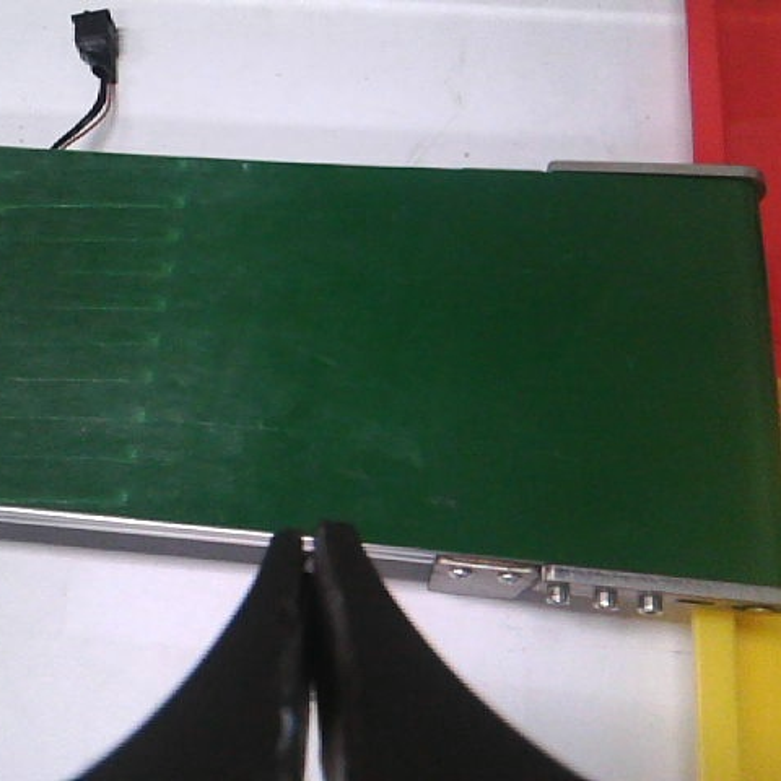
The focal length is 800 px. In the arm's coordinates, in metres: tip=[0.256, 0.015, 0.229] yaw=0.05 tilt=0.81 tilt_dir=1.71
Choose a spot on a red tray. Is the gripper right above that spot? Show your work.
Red tray: at (760, 52)
Spot straight below the gripper: (373, 677)
Error right in the picture ~ 0.207 m
Error up in the picture ~ 0.294 m
Picture right, in the arm's axes = (cos(yaw), sin(yaw)) = (cos(0.05), sin(0.05)) = (0.999, 0.050)
Picture up, in the arm's axes = (-sin(yaw), cos(yaw)) = (-0.050, 0.999)
Move = error right * picture right + error up * picture up = 0.207 * (0.999, 0.050) + 0.294 * (-0.050, 0.999) = (0.192, 0.304) m
Target = tip + move = (0.256, 0.015) + (0.192, 0.304) = (0.448, 0.319) m
Distance to move = sqrt(0.192**2 + 0.304**2) = 0.360 m
Lined up (within 0.02 m)? 0.360 >= 0.02, so no
